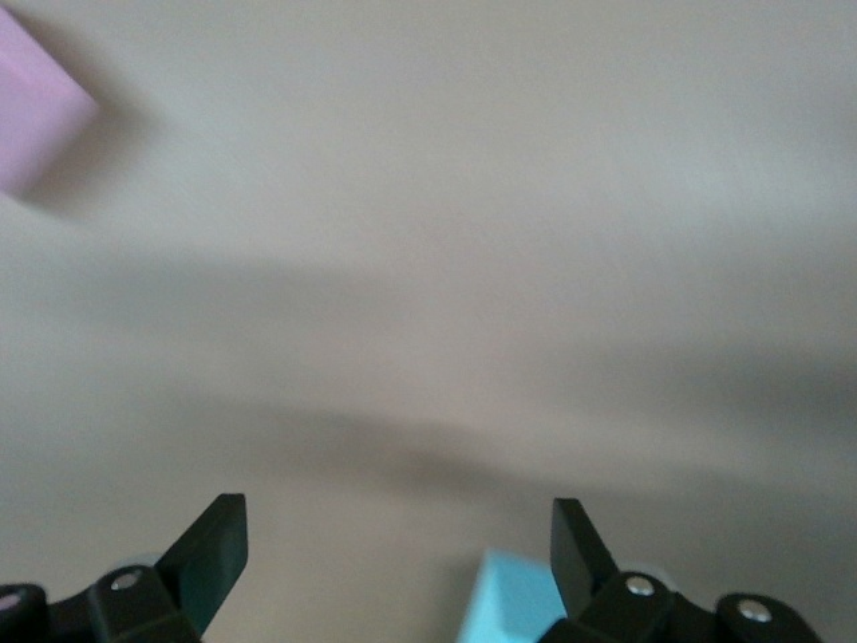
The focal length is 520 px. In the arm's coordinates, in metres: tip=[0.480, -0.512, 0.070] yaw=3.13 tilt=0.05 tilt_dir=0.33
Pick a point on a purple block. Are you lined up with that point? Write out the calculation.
Purple block: pixel (46, 107)
Where the gripper would land: (419, 443)
Gap right in the image ≈ -0.154 m
Gap up in the image ≈ 0.152 m
Image right, in the arm's axes = (cos(yaw), sin(yaw)) = (cos(3.13), sin(3.13)) = (-1.000, 0.012)
Image up, in the arm's axes = (-sin(yaw), cos(yaw)) = (-0.012, -1.000)
Move = gap right × image right + gap up × image up = -0.154 × (-1.000, 0.012) + 0.152 × (-0.012, -1.000) = (0.152, -0.154) m
Goal = tip + move = (0.480, -0.512) + (0.152, -0.154) = (0.632, -0.666) m
Distance to move = √(0.152² + (-0.154)²) = 0.216 m
Lined up (within 0.02 m)? 0.216 ≥ 0.02, so no
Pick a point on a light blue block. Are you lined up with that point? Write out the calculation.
Light blue block: pixel (516, 603)
Where the gripper would land: (419, 443)
Gap right in the image ≈ 0.042 m
Gap up in the image ≈ -0.060 m
Image right, in the arm's axes = (cos(yaw), sin(yaw)) = (cos(3.13), sin(3.13)) = (-1.000, 0.012)
Image up, in the arm's axes = (-sin(yaw), cos(yaw)) = (-0.012, -1.000)
Move = gap right × image right + gap up × image up = 0.042 × (-1.000, 0.012) + (-0.060) × (-0.012, -1.000) = (-0.041, 0.061) m
Goal = tip + move = (0.480, -0.512) + (-0.041, 0.061) = (0.439, -0.451) m
Distance to move = √((-0.041)² + 0.061²) = 0.073 m
Lined up (within 0.02 m)? 0.073 ≥ 0.02, so no
